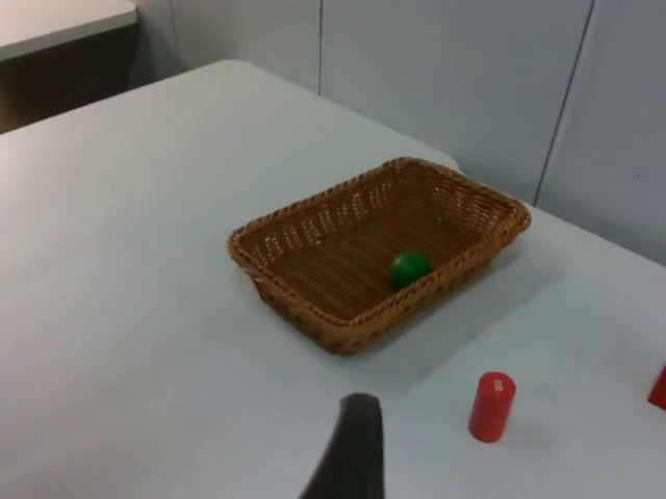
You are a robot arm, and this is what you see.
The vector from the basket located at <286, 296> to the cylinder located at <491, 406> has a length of 20.3 centimetres.
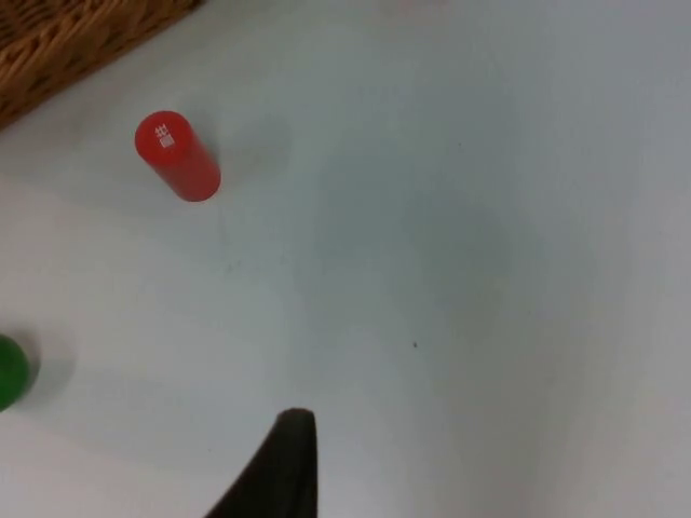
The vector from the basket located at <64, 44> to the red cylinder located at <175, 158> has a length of 8.9 centimetres.
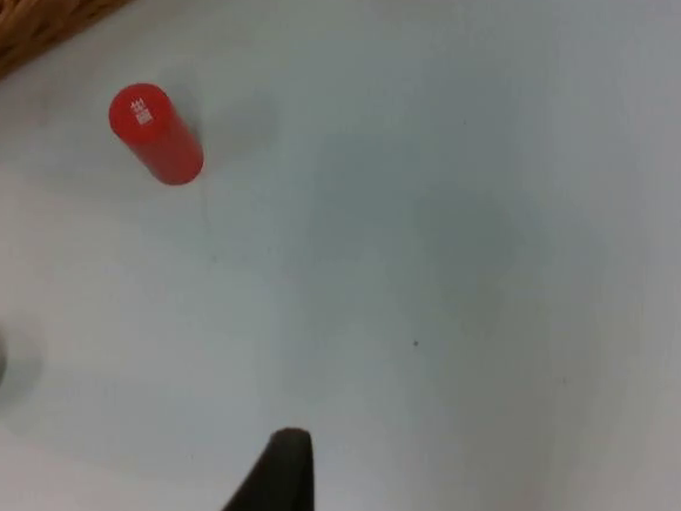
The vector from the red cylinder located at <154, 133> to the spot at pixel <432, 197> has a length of 14.3 centimetres.
